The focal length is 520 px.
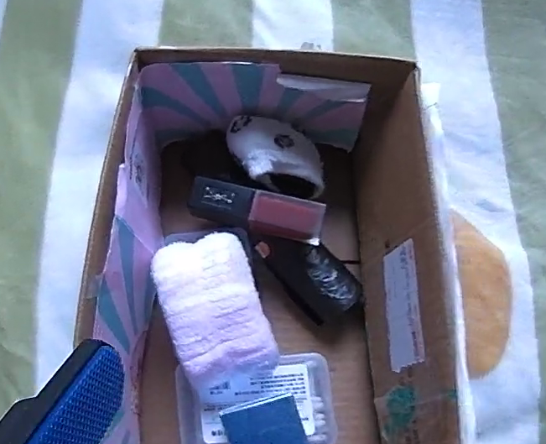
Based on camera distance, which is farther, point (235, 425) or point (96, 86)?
point (96, 86)

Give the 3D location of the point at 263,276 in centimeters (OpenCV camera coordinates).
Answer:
(-0.6, 3.5, 33.0)

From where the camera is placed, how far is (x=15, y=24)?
364 millimetres

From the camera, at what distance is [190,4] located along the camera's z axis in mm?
382

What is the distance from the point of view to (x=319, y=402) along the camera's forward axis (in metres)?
0.29

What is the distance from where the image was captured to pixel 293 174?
31.2 centimetres

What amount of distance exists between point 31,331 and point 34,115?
0.15 meters

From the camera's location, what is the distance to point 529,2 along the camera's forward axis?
41.1cm

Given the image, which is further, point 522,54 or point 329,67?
point 522,54

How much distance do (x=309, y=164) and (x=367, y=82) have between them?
6.3 cm

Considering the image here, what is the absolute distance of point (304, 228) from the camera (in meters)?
0.30

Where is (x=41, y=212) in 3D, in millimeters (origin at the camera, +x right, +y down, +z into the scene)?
(-160, -7, 330)

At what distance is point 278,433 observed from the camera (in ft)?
0.78

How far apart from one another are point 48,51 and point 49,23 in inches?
1.07

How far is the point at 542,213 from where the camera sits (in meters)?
0.37

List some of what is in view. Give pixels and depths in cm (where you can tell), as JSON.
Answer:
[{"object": "clear plastic case", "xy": [317, 375]}, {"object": "small blue box", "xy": [264, 434], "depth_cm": 23.7}, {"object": "open cardboard box", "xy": [418, 274], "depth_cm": 24.9}, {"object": "rolled pink towel", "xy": [216, 304], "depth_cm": 26.6}, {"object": "black packet", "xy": [321, 279], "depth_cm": 31.1}, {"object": "lip gloss tube", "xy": [258, 205], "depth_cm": 30.6}]

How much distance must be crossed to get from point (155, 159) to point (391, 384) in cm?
19.9

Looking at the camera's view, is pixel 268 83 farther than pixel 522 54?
No
